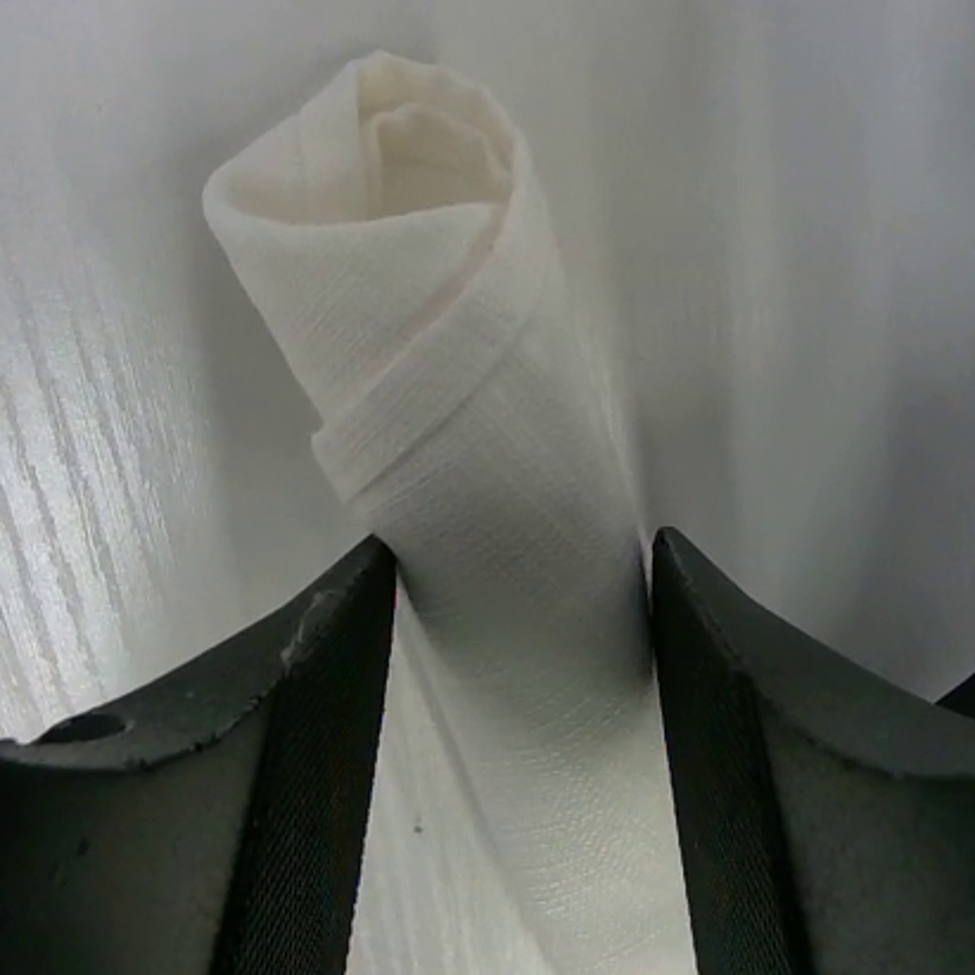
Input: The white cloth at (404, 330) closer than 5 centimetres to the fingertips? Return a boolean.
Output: True
